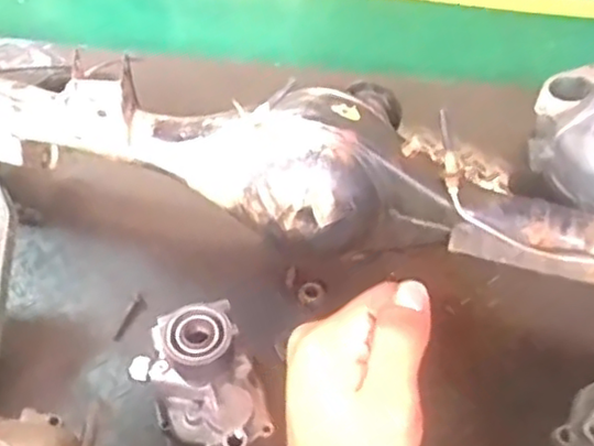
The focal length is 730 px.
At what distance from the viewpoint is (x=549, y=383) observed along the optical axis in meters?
0.949

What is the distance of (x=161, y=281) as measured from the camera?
102.4cm

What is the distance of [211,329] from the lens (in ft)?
2.554

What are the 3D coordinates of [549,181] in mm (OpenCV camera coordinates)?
(383, -59, 1112)

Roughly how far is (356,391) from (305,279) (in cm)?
69.8

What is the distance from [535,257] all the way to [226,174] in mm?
392

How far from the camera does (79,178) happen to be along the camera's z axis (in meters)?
1.096

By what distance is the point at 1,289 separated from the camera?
2.859 ft

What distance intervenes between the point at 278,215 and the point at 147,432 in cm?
31.2

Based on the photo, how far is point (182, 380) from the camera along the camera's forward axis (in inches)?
31.42

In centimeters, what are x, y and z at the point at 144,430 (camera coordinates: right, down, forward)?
(-18.8, 25.8, 88.5)

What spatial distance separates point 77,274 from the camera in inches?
40.75

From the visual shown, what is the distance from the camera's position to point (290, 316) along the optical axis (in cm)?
99.3

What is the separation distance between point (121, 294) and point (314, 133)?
0.361 m

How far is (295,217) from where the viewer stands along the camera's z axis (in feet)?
2.909

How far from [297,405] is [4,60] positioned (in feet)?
3.736

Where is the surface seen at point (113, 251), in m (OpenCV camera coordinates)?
(-0.262, 0.045, 1.057)

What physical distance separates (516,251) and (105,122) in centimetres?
53.7
